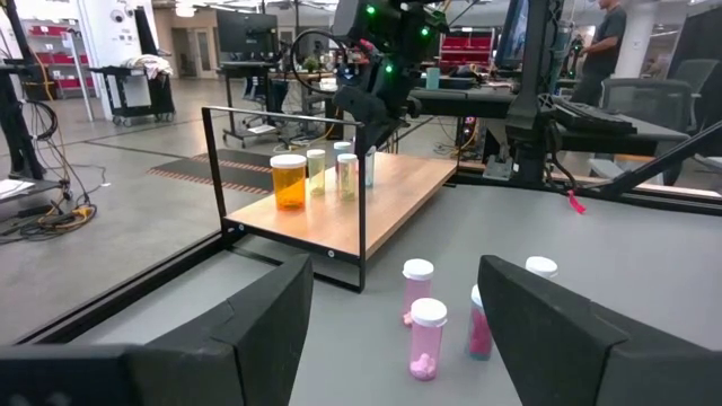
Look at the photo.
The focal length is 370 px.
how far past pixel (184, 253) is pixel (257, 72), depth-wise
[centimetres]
287.1 cm
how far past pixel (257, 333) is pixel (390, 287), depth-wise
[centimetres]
34.8 cm
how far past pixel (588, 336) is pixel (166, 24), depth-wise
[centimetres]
410.2 cm
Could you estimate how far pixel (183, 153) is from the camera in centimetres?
333.5 cm
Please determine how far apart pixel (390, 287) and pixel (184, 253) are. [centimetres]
25.3 cm
